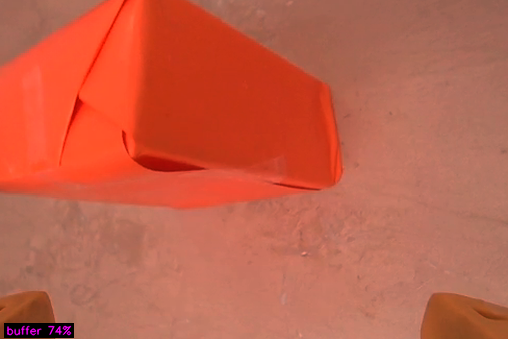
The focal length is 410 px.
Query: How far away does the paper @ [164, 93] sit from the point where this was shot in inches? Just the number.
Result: 5.9
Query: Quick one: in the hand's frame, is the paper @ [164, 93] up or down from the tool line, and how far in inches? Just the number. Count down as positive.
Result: -1.1
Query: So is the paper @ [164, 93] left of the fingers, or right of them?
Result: left
